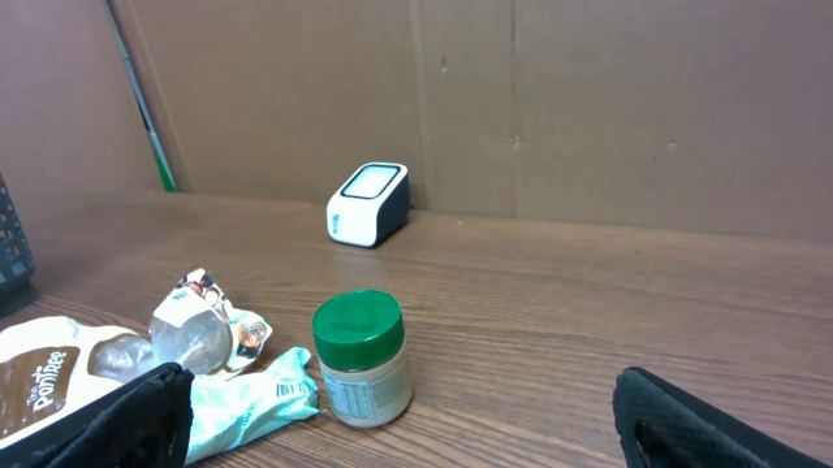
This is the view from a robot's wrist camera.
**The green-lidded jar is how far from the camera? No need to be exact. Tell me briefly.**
Close to 0.30m.

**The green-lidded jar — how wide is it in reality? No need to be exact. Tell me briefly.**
Looks like 0.06m.

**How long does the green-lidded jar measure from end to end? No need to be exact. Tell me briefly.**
I'd guess 0.10m.

